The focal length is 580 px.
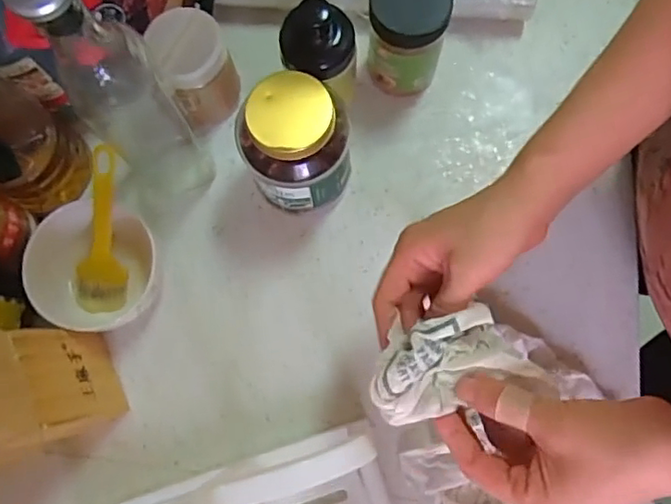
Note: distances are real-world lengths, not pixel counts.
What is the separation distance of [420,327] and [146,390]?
265 mm

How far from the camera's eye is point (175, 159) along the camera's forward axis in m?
0.517

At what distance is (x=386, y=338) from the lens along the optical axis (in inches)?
13.99

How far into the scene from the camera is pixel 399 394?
335 millimetres

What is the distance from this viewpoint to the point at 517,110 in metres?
0.529

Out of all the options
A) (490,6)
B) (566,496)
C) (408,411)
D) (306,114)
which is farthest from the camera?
(490,6)

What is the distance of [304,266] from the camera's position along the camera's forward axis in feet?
1.649

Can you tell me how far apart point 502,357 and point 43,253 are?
1.191ft

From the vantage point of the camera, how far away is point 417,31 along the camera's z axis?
0.442 metres

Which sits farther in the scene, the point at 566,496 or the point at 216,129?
the point at 216,129

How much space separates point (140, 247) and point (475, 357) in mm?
312

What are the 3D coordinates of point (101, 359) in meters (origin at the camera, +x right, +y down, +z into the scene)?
(-0.193, 0.088, 0.478)

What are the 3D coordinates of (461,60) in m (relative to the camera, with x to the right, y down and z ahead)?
(0.119, -0.181, 0.540)

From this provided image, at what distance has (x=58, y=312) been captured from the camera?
18.04 inches

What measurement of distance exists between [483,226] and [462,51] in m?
0.272

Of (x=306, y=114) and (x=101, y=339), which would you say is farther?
(x=101, y=339)

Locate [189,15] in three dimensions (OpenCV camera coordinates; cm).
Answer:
(-11.8, -19.1, 45.8)

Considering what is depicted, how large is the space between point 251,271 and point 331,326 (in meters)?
0.084

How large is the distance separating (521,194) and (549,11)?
315 mm

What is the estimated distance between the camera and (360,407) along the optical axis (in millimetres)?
480

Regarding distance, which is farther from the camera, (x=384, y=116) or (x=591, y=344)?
(x=384, y=116)

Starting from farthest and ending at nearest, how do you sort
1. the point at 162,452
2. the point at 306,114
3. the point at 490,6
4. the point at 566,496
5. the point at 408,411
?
the point at 490,6
the point at 162,452
the point at 306,114
the point at 408,411
the point at 566,496

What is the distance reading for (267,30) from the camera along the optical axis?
545 millimetres
